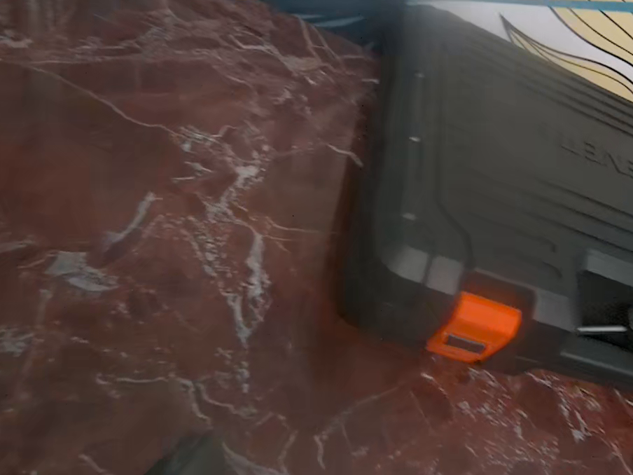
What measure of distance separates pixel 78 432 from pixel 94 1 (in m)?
0.296

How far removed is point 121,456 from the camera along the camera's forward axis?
237 millimetres

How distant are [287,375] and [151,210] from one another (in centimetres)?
12.0

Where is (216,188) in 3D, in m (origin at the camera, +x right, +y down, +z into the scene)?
(-0.060, -0.031, 0.321)

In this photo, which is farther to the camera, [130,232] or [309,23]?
[309,23]

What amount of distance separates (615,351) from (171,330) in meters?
0.253

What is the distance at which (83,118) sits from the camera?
1.073ft

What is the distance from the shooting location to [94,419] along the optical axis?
242mm

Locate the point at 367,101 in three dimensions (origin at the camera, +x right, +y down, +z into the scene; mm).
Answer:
(46, -113, 410)

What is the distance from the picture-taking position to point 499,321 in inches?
9.54

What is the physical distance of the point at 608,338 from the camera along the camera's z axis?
0.276m

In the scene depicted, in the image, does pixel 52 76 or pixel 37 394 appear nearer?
pixel 37 394

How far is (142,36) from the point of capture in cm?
38.1

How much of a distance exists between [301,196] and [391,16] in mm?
220

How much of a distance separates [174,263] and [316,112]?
163mm

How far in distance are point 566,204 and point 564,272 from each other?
0.057 meters

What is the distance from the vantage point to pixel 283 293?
29.3cm

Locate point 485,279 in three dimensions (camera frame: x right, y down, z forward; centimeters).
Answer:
(8.9, 2.1, 23.7)

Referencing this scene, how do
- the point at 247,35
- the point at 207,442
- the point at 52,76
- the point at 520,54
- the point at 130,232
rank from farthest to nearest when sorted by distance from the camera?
the point at 247,35 → the point at 520,54 → the point at 52,76 → the point at 130,232 → the point at 207,442

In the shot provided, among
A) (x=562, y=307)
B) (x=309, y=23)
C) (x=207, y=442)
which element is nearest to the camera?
(x=207, y=442)

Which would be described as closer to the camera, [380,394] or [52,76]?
[380,394]

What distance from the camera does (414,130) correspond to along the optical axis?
0.281 meters

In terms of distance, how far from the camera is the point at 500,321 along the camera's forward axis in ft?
0.795
